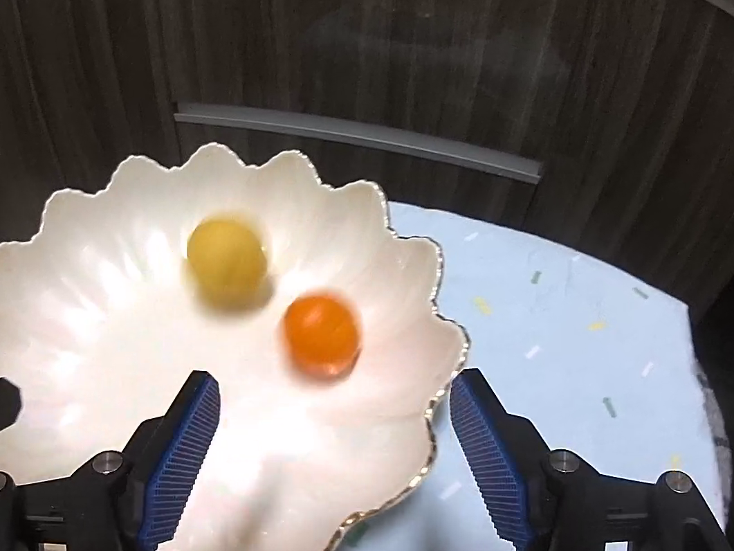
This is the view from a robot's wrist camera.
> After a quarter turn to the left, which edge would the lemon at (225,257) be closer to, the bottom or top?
bottom
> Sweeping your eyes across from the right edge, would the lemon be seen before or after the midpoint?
after
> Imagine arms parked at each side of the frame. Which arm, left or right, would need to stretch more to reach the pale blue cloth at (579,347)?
left
